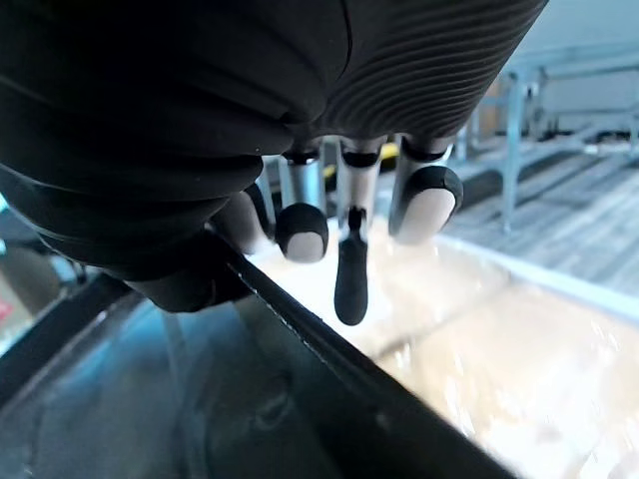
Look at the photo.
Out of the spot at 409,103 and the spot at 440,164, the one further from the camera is the spot at 440,164.
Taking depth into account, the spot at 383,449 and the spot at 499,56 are 8.8 cm apart.
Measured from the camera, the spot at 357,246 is 13.1 cm away.
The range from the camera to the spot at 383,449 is 6.1 cm.
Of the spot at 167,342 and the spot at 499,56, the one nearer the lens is the spot at 499,56.
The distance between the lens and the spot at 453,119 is 8.4 cm.
